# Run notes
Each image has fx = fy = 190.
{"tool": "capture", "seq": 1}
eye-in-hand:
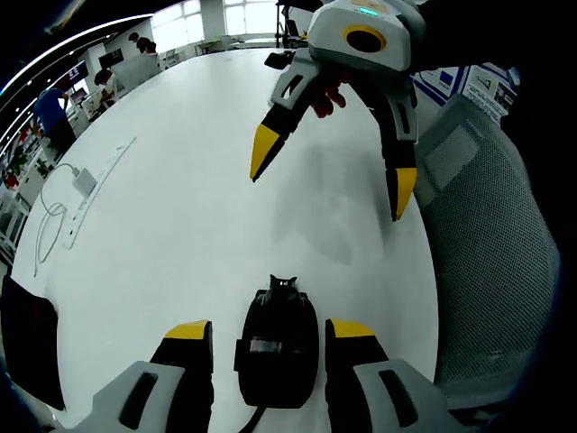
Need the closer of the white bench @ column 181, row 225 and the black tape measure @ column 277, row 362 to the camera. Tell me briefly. Pretty sure it's the black tape measure.
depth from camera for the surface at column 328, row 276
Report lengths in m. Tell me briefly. It's roughly 0.189 m from the lens.
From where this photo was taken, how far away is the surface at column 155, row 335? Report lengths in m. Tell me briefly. 0.153 m, roughly.
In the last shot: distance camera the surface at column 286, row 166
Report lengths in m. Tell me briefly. Estimated at 0.266 m.
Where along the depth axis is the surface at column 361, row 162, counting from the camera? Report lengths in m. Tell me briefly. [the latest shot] Depth: 0.276 m.
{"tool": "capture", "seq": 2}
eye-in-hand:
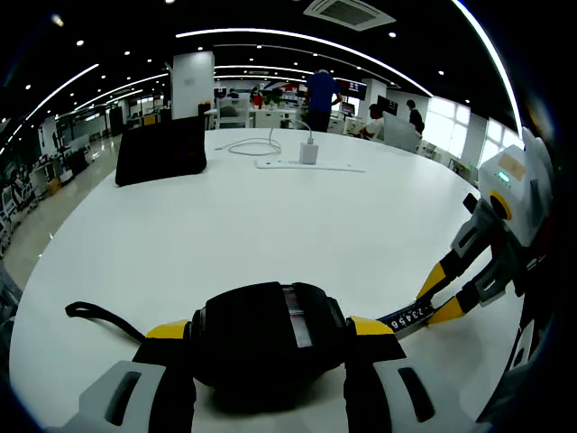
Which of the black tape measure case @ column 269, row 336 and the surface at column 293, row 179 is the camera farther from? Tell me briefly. It would be the surface at column 293, row 179.
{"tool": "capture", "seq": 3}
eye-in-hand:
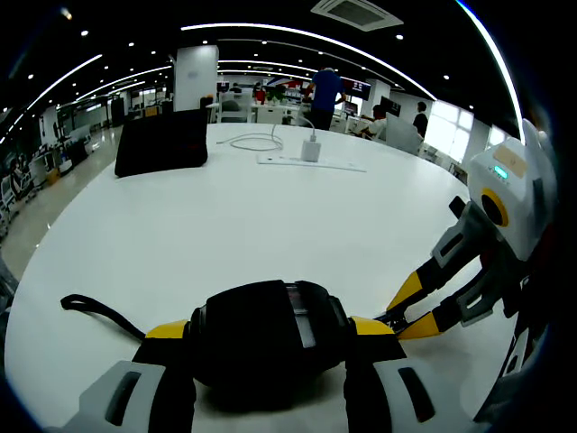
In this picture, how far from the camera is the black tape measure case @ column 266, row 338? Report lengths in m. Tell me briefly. Maybe 0.065 m.
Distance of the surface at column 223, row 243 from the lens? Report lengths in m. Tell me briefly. It's roughly 0.210 m from the lens.
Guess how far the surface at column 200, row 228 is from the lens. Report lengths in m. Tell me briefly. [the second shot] Depth: 0.237 m.
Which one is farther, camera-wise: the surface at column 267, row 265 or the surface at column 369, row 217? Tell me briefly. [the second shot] I think the surface at column 369, row 217.
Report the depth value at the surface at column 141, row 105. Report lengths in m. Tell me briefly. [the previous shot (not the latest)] It's roughly 3.758 m from the lens.
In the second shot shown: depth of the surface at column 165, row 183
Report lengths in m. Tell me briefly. Close to 0.338 m.
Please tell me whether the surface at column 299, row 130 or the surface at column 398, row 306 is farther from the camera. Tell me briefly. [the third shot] The surface at column 299, row 130 is the more distant one.
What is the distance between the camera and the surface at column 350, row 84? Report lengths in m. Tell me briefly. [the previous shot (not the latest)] About 2.727 m.
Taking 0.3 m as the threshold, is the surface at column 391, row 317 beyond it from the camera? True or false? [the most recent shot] false
